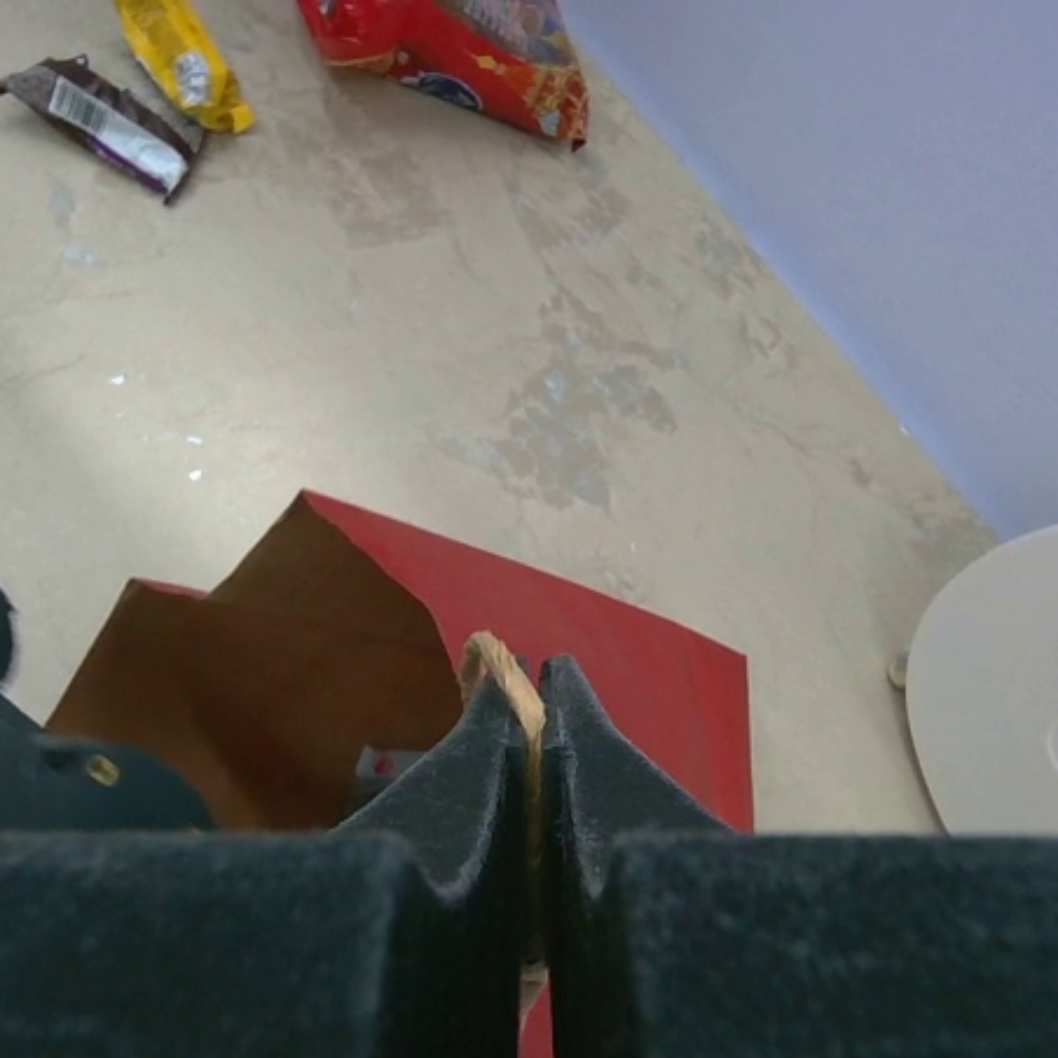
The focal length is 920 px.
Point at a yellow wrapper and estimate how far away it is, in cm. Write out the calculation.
Location: (169, 40)
Opposite edges: (157, 79), (213, 45)
Apparent size = sqrt((213 - 157)**2 + (79 - 45)**2) = 66 px
Actual size ~ 4.1 cm
Depth = focal length * actual size / apparent size = 920 * 4.1 / 66 = 57.2 cm
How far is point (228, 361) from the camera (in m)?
0.537
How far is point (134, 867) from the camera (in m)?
0.034
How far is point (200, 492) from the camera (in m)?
0.500
